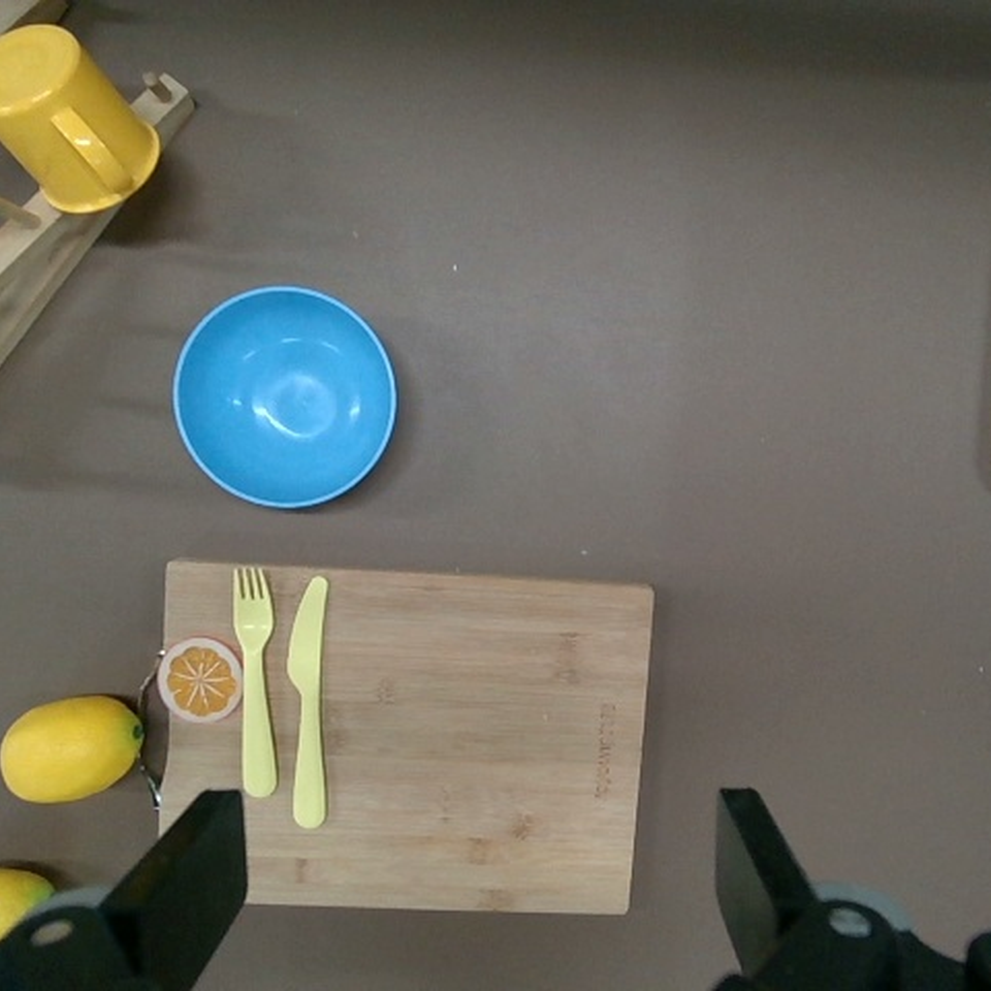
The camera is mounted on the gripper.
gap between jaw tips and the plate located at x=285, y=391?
414mm

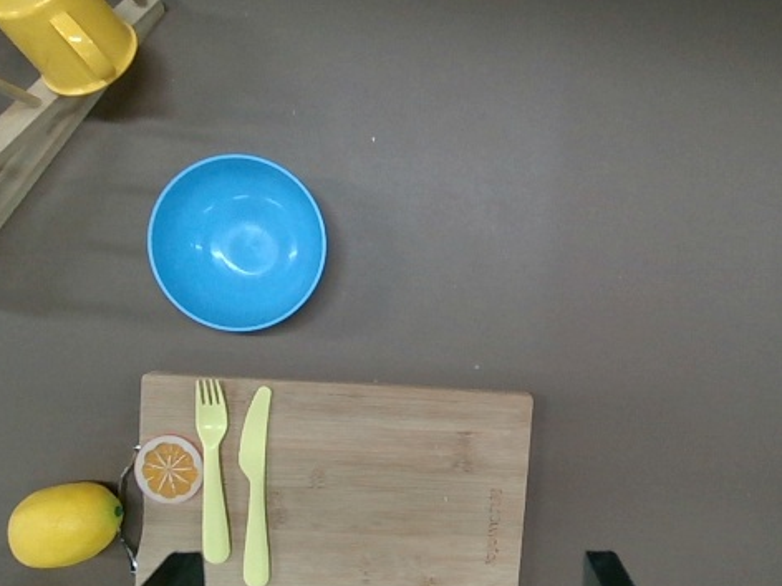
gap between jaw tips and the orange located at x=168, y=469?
430mm

